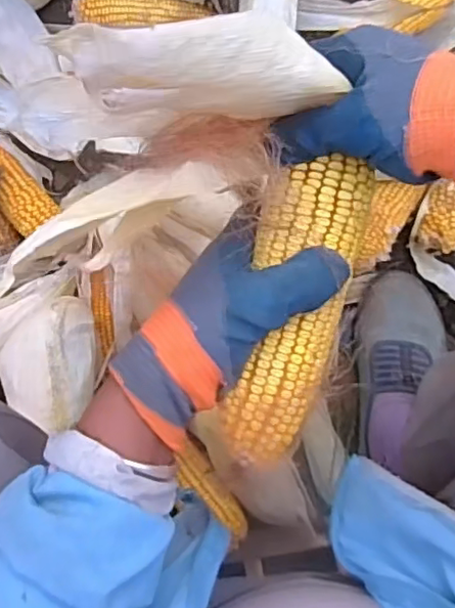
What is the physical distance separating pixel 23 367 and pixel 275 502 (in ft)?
0.94

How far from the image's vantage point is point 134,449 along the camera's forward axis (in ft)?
1.06

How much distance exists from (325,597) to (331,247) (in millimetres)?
227

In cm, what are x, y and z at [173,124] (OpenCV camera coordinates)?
(-2.9, -9.6, 30.5)

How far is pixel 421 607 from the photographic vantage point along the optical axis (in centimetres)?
39.1

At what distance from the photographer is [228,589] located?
43.7cm

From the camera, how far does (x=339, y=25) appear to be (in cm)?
64.2

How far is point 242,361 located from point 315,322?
0.148ft

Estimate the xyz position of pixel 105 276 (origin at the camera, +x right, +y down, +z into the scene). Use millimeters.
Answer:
(-137, -33, 657)

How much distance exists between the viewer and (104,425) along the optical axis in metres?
0.32

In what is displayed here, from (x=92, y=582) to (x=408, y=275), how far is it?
1.588 feet

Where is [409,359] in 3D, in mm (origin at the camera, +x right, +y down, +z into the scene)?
(181, 49, 667)

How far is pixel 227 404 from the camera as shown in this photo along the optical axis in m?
0.35

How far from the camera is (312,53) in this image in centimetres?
27.8

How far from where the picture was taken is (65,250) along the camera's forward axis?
660mm

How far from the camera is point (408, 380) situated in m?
0.66
